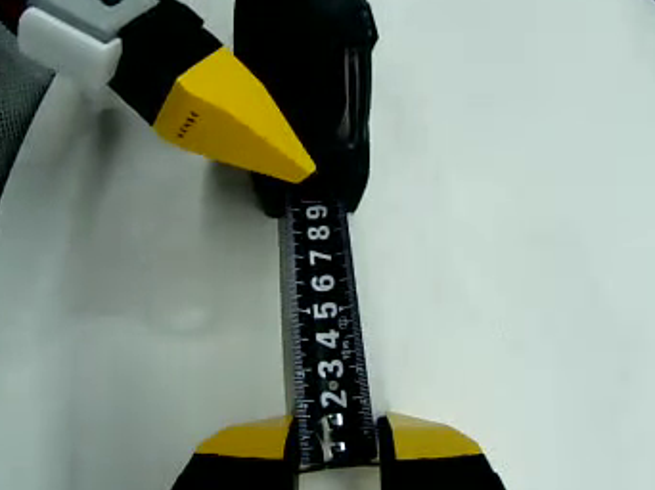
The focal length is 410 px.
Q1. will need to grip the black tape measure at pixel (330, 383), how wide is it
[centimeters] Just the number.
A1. 2.3

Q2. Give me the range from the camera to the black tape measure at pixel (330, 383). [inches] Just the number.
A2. 4.7

